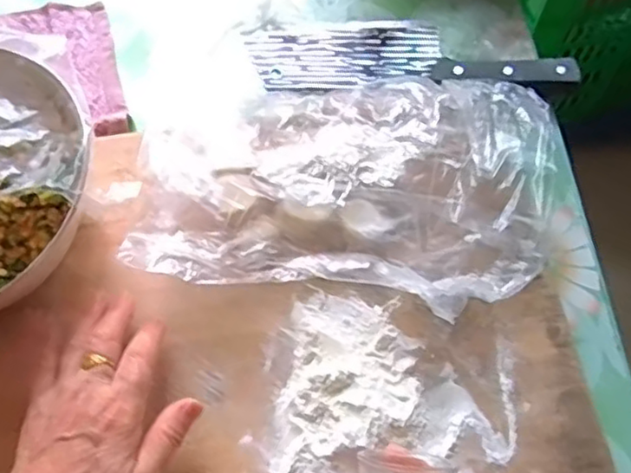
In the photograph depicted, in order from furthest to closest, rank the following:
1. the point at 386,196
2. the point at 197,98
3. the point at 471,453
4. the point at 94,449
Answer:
1. the point at 197,98
2. the point at 386,196
3. the point at 471,453
4. the point at 94,449

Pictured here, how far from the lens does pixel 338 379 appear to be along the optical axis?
41.0 cm

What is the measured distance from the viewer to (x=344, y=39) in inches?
21.83

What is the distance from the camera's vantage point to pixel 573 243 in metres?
0.478

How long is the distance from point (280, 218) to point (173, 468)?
0.587ft

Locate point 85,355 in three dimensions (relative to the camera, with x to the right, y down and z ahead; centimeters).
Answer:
(-13.9, 7.2, 38.4)

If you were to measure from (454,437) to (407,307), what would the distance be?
88 millimetres

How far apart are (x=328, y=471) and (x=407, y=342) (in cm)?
9.6

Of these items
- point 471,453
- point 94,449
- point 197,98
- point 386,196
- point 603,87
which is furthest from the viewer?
point 603,87

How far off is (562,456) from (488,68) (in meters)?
0.295

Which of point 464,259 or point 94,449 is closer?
point 94,449

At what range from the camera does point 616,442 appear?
424mm

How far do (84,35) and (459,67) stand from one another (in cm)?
32.9

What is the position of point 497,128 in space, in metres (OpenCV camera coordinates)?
(0.131, -0.078, 0.466)

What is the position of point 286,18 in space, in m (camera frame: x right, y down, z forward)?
(-0.026, -0.193, 0.563)

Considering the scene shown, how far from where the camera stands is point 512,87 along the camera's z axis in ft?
1.624

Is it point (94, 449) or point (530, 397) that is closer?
point (94, 449)

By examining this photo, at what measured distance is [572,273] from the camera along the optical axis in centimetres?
46.8

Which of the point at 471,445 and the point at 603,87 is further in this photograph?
the point at 603,87

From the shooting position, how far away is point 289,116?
45.5cm

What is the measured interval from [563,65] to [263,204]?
264mm

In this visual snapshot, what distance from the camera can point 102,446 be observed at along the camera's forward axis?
352mm

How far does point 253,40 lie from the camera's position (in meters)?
0.556
